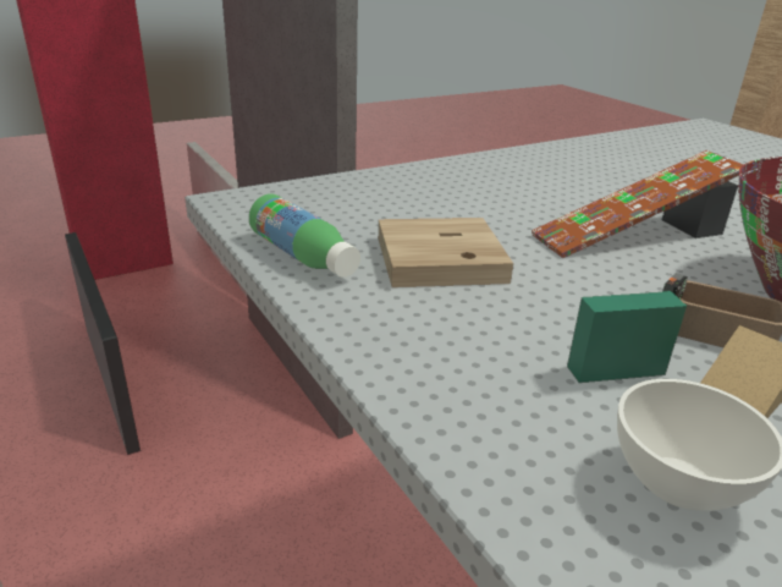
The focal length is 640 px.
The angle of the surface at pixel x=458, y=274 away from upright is 0°.
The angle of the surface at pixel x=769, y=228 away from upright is 21°.
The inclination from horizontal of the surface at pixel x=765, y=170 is 76°.
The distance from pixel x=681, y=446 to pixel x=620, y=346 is 8.5 centimeters.
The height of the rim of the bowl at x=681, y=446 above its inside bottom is 4.4 centimeters.
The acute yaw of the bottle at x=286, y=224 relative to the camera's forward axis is 42°.
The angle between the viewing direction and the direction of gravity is 61°.
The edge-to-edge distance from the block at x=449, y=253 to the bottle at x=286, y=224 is 2.8 centimeters.
